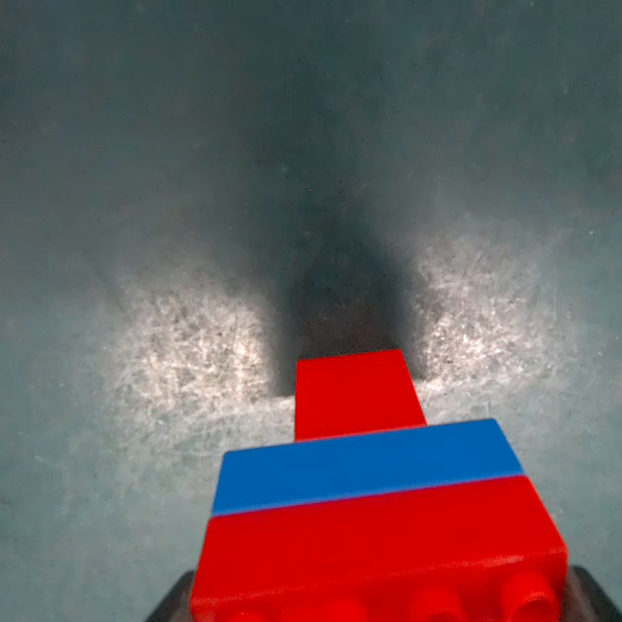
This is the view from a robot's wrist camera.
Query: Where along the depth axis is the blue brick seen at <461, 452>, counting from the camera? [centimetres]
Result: about 10 cm
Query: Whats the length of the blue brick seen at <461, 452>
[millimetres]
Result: about 56 mm
